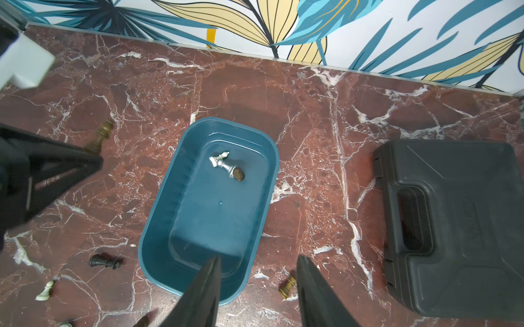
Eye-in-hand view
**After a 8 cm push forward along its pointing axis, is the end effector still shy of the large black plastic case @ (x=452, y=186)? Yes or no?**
Yes.

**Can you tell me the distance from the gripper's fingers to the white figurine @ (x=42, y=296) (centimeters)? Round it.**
Looks like 44 cm.

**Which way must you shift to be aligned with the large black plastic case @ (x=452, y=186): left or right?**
I'm going with right.

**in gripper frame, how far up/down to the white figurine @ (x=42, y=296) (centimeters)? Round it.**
For the arm to point straight at the white figurine @ (x=42, y=296), its up/down shift in the end effector's frame is 23 cm down.

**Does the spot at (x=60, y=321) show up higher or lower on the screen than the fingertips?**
The spot at (x=60, y=321) is lower in the picture.

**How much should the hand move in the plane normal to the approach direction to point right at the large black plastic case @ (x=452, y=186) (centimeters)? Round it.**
Move 29 cm to the right and 7 cm down.

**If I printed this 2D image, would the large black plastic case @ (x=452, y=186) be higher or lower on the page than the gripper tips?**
In the 2D image, the large black plastic case @ (x=452, y=186) appears higher than the gripper tips.

